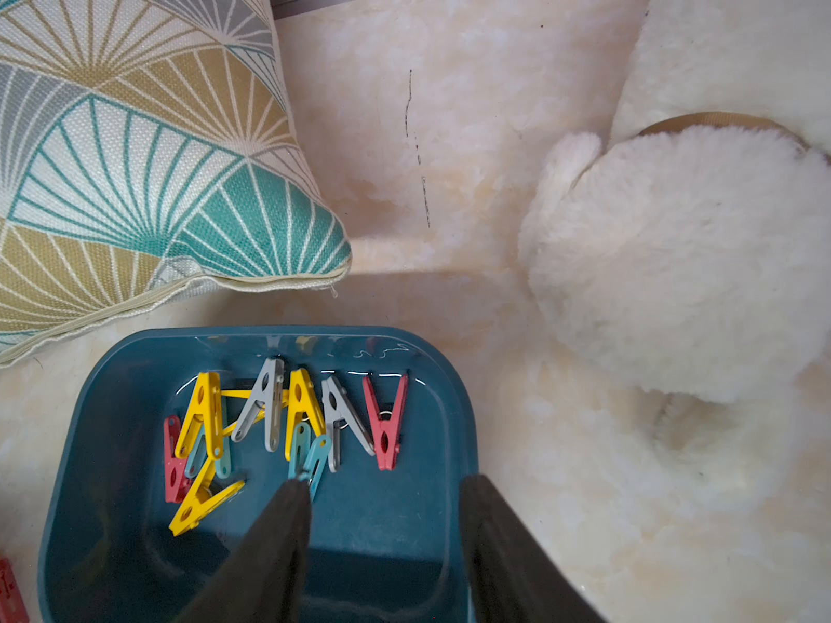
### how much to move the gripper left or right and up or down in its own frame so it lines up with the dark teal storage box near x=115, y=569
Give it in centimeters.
The gripper should go 17.1 cm to the left and 15.2 cm down.

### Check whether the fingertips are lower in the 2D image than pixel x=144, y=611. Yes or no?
No.

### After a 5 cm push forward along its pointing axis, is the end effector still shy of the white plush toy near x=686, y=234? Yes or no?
yes

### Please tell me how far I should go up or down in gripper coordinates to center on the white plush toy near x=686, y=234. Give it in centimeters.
The gripper's vertical error to the white plush toy near x=686, y=234, expressed in its own frame, is 5.1 cm up.

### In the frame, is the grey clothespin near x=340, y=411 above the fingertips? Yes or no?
Yes.

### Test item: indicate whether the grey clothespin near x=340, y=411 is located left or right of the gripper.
For the grey clothespin near x=340, y=411, it's left.

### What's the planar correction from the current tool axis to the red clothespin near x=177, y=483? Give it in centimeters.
The alignment correction needed for the red clothespin near x=177, y=483 in the end effector's frame is 14.6 cm to the left and 12.9 cm down.

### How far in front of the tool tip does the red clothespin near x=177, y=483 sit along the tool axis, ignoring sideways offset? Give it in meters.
0.106 m more.

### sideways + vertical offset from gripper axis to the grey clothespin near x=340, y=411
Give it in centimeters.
To center the grey clothespin near x=340, y=411 on the tool axis, the gripper moves 2.8 cm to the left and 7.6 cm down.

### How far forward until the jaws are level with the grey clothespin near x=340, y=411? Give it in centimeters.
Approximately 11.8 cm.

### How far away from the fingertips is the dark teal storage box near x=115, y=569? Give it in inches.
About 9.4 in straight-line.

